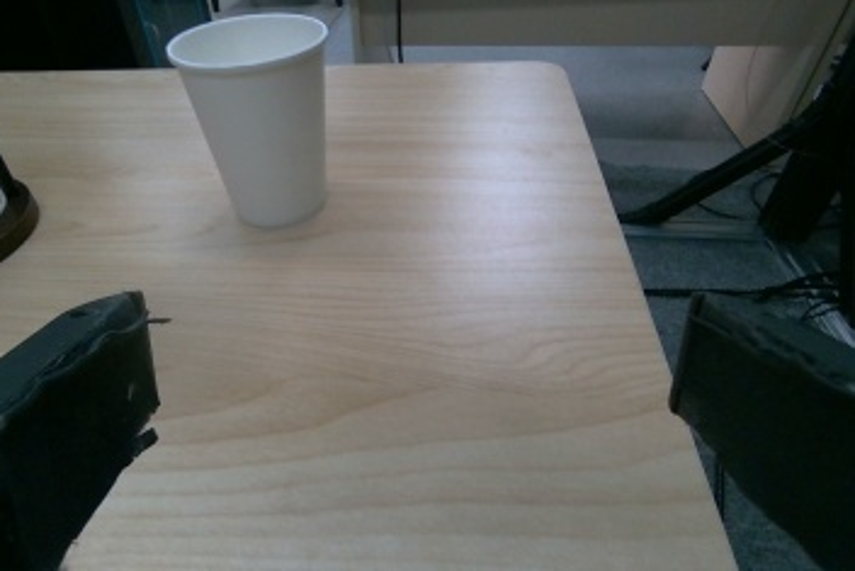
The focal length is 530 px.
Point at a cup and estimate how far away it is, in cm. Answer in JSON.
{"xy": [256, 78], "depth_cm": 22.5}
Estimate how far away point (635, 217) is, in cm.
128.1
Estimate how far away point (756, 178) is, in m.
1.37
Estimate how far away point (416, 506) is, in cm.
16.6
